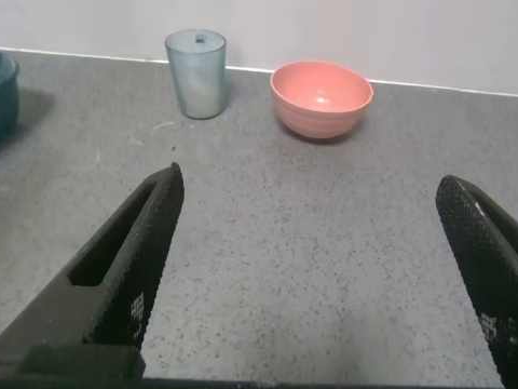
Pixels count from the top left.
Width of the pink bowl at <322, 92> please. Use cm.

13.8 cm

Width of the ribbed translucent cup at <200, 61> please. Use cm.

7.2 cm

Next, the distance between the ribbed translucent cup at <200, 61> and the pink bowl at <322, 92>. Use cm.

20.1 cm

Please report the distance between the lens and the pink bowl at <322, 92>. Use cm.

56.8 cm

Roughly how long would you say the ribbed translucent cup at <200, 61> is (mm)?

133 mm

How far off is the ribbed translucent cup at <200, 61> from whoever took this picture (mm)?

470 mm

